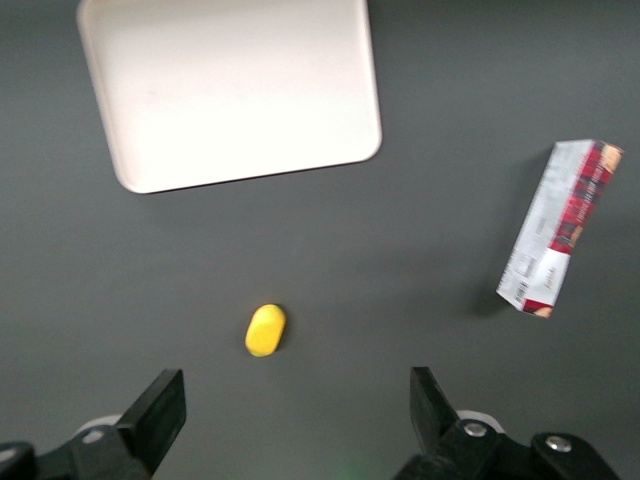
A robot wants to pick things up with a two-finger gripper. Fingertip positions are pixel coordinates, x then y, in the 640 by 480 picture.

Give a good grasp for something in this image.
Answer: [[245, 320], [287, 334]]

